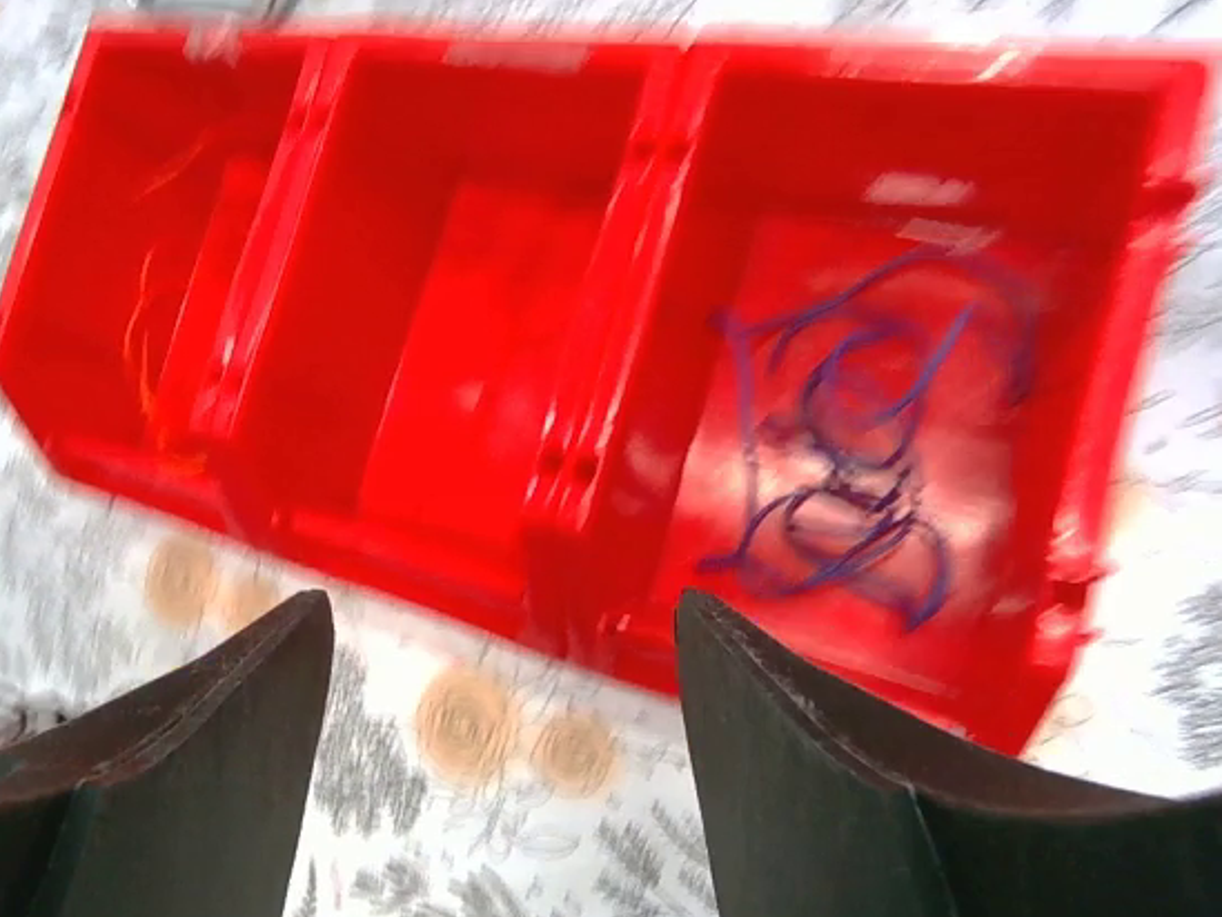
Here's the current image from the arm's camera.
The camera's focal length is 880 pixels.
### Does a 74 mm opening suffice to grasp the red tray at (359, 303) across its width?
nope

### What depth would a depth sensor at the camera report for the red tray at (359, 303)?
I'd say 314 mm.

